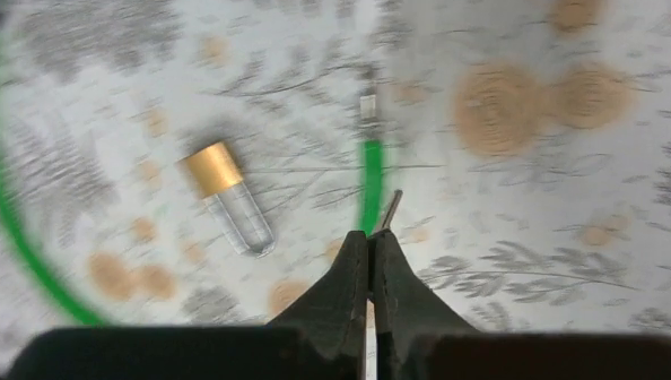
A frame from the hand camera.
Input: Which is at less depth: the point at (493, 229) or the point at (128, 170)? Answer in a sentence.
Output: Comparing the point at (493, 229) and the point at (128, 170), the smaller distance from the camera belongs to the point at (493, 229).
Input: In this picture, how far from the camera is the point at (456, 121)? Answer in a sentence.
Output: The range from the camera to the point at (456, 121) is 0.234m.
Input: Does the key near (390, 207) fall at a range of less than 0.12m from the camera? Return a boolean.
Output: False
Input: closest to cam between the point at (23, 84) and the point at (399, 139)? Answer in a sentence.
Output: The point at (23, 84) and the point at (399, 139) differ in depth, and the closer of them is the point at (399, 139).
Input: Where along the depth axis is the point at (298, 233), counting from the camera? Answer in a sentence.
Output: Along the camera's viewing axis, the point at (298, 233) is 0.291m out.
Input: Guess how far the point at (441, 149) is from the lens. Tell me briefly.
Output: The point at (441, 149) sits 0.242m from the camera.
